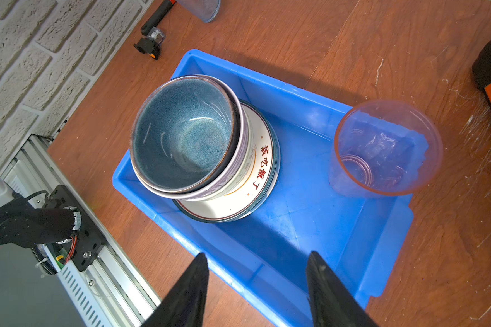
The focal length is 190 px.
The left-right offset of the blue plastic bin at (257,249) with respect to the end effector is 0.4 centimetres right.
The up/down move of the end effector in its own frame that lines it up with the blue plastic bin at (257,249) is 17.7 centimetres down.
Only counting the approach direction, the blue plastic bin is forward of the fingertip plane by 14.6 centimetres.
